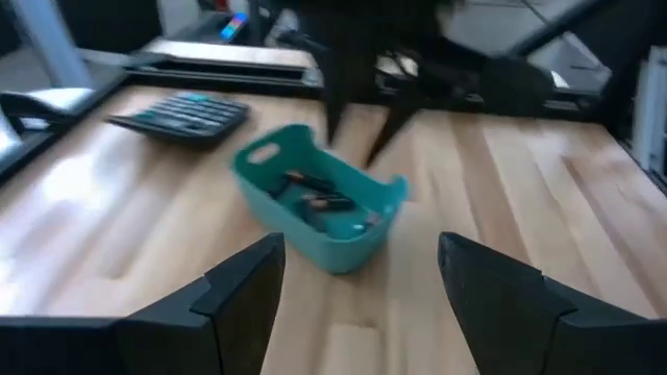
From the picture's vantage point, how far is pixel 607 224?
34.3 cm

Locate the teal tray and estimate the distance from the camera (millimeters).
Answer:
(317, 208), 344 millimeters

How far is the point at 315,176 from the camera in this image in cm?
36.9

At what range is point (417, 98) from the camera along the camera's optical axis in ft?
0.658

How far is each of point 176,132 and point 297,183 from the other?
5.96 inches

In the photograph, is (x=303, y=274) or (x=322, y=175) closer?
(x=303, y=274)

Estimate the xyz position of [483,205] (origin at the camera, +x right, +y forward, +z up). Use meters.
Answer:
(0.156, 0.357, -0.016)

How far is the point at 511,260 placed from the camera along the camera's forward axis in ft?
0.274

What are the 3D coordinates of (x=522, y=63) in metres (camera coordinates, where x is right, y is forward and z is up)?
(0.088, 0.157, 0.060)

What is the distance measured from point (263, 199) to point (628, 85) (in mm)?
499

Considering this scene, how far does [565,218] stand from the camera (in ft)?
1.141

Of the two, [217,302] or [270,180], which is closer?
[217,302]

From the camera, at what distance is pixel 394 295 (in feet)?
0.914

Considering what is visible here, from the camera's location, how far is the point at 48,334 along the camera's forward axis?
0.113ft

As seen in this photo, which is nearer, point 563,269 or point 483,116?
point 563,269

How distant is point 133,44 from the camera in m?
2.535

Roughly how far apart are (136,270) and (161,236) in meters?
0.038

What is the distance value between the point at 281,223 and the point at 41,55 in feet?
7.782
